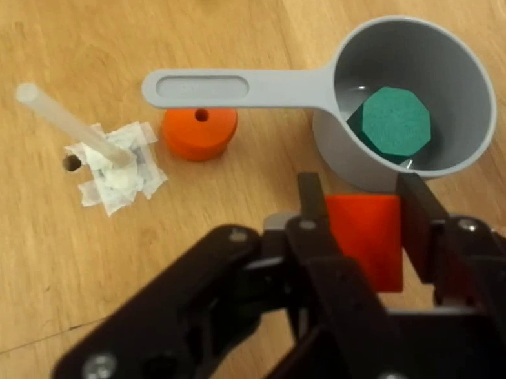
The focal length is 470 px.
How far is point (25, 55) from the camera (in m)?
0.258
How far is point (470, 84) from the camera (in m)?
0.245
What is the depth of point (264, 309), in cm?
12.2
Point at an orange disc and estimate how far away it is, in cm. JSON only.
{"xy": [196, 128], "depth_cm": 24.2}
